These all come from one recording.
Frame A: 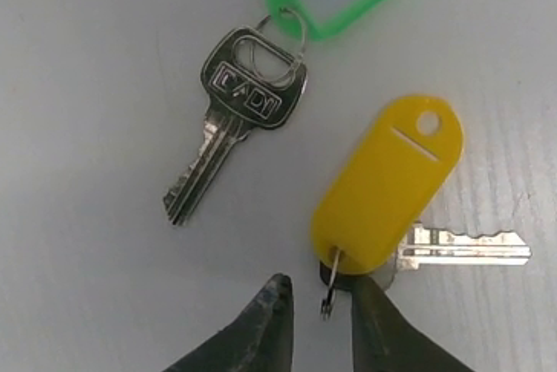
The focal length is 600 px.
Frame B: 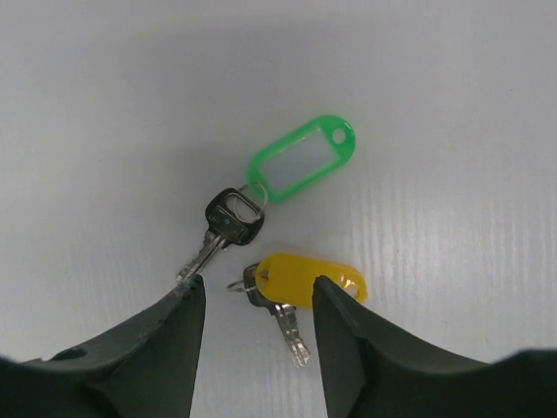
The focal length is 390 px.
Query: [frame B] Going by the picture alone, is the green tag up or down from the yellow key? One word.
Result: Up
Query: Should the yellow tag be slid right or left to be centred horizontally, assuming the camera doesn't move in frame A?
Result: Left
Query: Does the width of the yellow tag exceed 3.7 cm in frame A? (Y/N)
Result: N
